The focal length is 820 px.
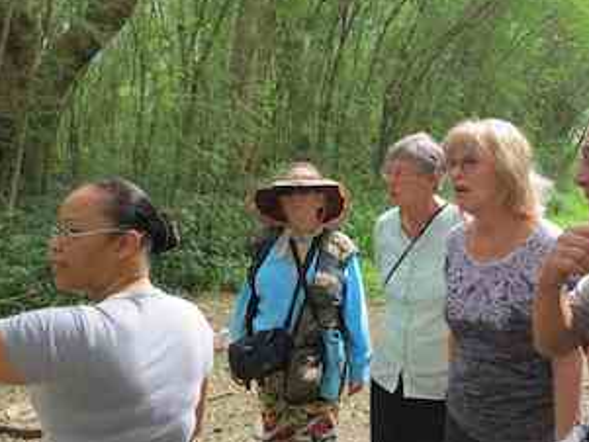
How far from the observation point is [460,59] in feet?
35.1

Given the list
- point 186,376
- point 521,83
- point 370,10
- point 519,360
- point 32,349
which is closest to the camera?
point 32,349

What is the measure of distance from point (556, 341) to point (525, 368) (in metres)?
0.37

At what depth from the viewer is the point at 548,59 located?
13.7 m

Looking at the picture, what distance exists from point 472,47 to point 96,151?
5.01 metres

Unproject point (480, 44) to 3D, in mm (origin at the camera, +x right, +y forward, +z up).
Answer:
(2455, 10614, 2337)

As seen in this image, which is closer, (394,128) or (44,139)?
(44,139)

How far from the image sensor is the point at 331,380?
270 cm

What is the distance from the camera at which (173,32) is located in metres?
8.12

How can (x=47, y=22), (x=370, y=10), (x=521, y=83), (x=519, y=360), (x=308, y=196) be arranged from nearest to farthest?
(x=519, y=360) → (x=308, y=196) → (x=47, y=22) → (x=370, y=10) → (x=521, y=83)

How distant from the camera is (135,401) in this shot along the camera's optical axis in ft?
4.60

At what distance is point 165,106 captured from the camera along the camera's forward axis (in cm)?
761

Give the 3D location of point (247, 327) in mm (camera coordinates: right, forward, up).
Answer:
(-153, 2790, -359)

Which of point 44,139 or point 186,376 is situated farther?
point 44,139

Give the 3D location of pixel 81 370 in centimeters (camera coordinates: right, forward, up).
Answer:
(-33, 134, -24)

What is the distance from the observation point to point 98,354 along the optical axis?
52.9 inches

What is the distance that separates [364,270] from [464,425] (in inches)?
252

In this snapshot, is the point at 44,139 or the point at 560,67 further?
the point at 560,67

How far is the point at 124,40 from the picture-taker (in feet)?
26.8

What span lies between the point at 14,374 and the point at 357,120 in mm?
8316

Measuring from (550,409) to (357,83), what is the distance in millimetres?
7844

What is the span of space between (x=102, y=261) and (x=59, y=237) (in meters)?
0.08

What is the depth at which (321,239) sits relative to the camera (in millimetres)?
2746
